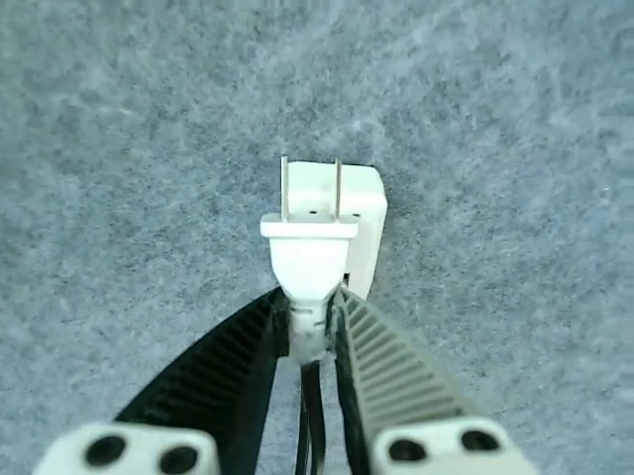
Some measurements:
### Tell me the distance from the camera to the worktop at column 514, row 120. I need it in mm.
The worktop at column 514, row 120 sits about 131 mm away.

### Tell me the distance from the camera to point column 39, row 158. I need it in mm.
Point column 39, row 158 sits about 138 mm away.

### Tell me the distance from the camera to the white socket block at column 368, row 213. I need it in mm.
The white socket block at column 368, row 213 sits about 126 mm away.

